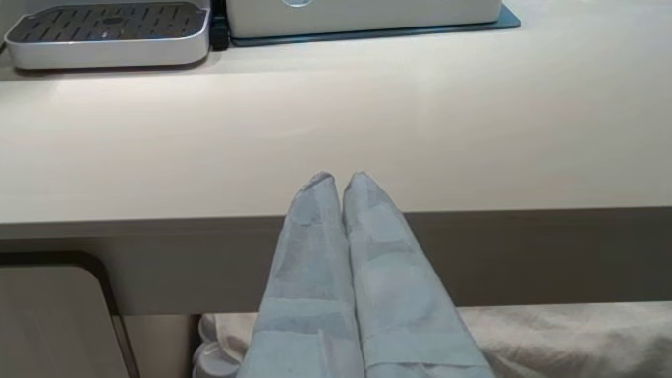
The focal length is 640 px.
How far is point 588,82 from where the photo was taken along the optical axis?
0.593m

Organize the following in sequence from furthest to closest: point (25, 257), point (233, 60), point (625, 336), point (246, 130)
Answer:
point (625, 336)
point (233, 60)
point (246, 130)
point (25, 257)

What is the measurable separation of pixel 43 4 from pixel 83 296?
0.349m

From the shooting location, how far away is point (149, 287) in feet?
1.532

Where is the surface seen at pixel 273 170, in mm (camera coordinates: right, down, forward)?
(-47, -13, 474)

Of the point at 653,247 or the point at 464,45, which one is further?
the point at 464,45

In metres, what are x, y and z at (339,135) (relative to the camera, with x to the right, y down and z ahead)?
(0.001, -0.042, 0.514)

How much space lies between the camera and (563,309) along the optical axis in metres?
0.781

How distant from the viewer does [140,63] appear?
1.968 feet

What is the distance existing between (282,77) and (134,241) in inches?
9.03

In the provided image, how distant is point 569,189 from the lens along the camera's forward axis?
1.511 feet

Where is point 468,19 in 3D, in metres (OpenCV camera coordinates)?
(0.132, -0.172, 0.678)

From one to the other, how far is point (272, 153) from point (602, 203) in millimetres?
235

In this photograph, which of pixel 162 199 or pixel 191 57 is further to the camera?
pixel 191 57

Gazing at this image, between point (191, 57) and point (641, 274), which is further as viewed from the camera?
point (191, 57)

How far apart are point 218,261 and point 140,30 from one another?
27.5 centimetres

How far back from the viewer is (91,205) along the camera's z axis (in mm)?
435

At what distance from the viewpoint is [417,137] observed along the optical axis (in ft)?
1.682

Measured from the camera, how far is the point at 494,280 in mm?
481

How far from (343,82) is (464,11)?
0.172 metres

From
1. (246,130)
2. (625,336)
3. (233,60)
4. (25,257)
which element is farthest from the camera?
(625,336)

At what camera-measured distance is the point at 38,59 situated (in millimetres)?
589

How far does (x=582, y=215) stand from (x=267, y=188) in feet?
0.707
